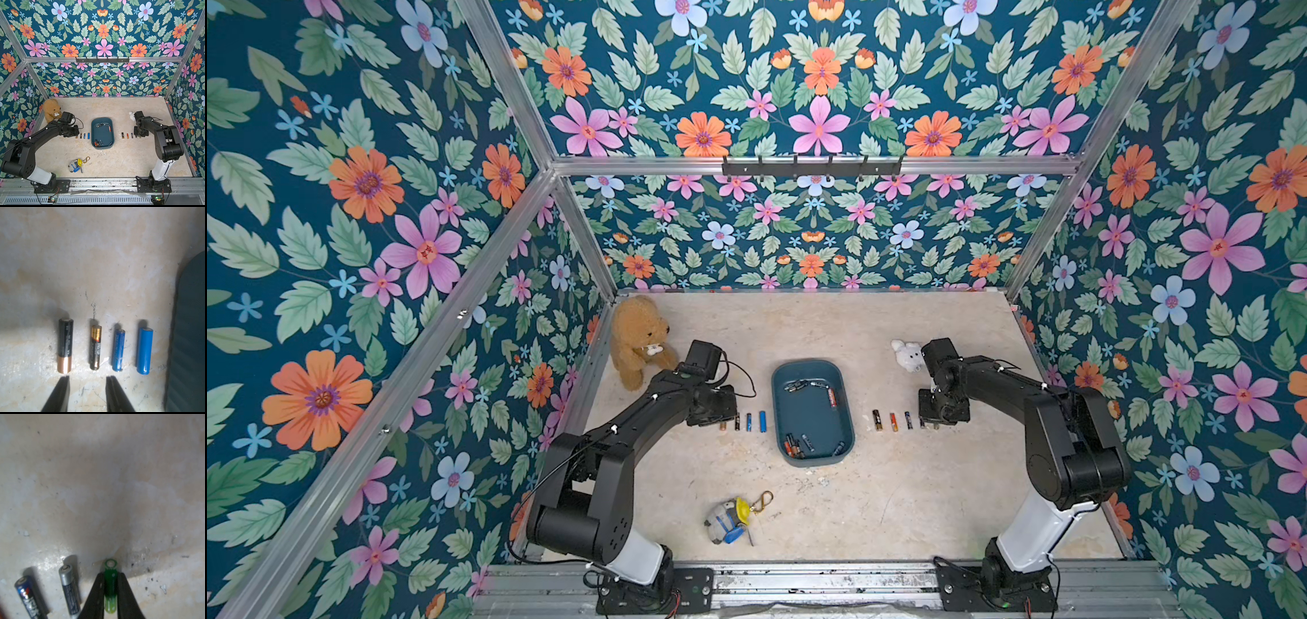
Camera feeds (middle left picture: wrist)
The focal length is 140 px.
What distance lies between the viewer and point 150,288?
0.16 metres

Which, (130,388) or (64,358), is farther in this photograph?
(130,388)

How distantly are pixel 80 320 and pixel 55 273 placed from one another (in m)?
0.05

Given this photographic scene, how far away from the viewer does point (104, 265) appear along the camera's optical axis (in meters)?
0.14

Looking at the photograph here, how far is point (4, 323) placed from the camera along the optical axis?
0.385 feet

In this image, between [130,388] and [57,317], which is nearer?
[57,317]

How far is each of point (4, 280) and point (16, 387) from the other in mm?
96

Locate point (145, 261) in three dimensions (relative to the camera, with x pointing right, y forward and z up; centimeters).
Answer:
(4.5, 15.0, 4.9)

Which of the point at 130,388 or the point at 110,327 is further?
the point at 130,388

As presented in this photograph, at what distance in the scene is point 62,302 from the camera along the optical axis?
13.0 centimetres

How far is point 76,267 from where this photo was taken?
5.08 inches

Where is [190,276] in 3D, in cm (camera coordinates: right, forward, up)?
(9.0, 14.9, 3.2)

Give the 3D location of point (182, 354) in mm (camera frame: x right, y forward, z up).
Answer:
(85, 158, -45)

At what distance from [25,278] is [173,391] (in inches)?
7.82

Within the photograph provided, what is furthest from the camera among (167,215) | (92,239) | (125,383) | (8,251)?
(125,383)

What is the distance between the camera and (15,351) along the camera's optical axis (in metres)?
0.12

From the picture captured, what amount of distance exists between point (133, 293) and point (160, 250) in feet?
0.17

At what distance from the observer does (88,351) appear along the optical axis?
0.15 m

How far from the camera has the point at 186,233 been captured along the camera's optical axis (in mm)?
161

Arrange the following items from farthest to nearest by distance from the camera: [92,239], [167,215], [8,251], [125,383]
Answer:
[125,383]
[167,215]
[92,239]
[8,251]

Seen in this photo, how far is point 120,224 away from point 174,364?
158mm

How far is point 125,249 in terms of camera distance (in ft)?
0.46

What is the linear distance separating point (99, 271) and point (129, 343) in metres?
0.08
